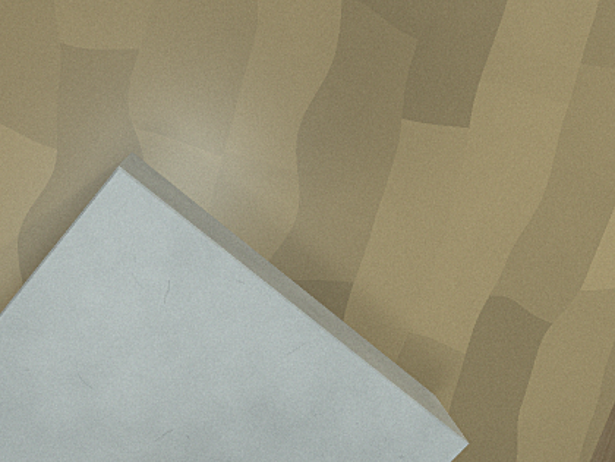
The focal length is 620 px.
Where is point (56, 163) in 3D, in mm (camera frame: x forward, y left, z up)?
(248, 102, 27)

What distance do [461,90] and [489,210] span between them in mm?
54

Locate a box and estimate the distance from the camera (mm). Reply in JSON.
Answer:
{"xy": [133, 405], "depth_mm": 233}

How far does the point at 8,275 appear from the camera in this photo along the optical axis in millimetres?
255

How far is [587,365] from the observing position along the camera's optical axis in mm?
309

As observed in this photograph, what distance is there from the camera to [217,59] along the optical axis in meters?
0.25

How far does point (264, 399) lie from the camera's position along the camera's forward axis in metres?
0.24

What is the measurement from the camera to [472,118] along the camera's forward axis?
27.1cm

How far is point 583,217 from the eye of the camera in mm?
290

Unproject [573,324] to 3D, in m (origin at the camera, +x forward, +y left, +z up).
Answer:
(0.303, -0.125, -0.045)

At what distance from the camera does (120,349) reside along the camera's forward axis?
227 millimetres

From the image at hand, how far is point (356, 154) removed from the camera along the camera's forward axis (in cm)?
26.7
